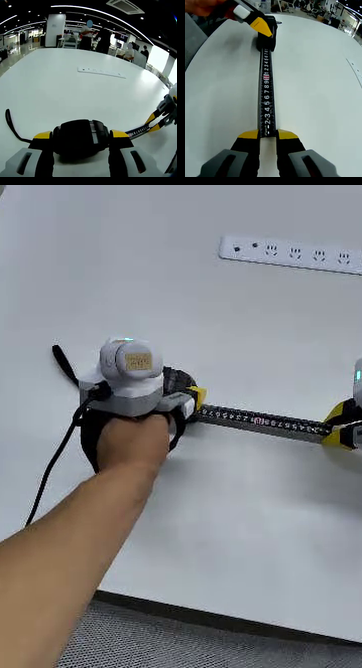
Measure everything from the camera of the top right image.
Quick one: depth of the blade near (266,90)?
Roughly 14.2 centimeters
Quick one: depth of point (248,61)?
Roughly 19.6 centimeters
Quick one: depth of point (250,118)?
Roughly 13.7 centimeters
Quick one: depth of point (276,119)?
Roughly 14.0 centimeters
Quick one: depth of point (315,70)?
Roughly 20.0 centimeters
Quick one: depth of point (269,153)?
Roughly 11.0 centimeters
